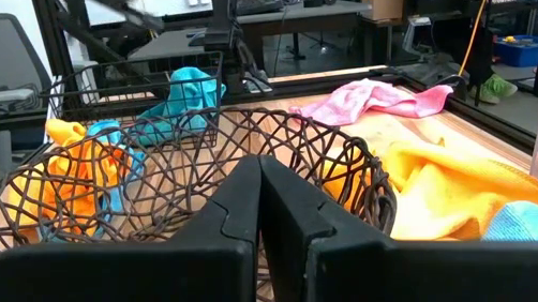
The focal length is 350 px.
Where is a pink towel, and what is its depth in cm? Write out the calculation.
Position in the image: (365, 94)
Opposite edges: (289, 108), (450, 92)
Apparent span = sqrt((450 - 289)**2 + (108 - 92)**2) = 162 px
True span ~ 29.0 cm
Depth = focal length * true span / apparent span = 350 * 29.0 / 162 = 62.7 cm
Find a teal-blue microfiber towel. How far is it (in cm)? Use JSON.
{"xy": [194, 94], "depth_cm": 63.7}
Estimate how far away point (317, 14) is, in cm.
114.9
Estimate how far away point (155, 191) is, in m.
0.44
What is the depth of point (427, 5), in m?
2.49
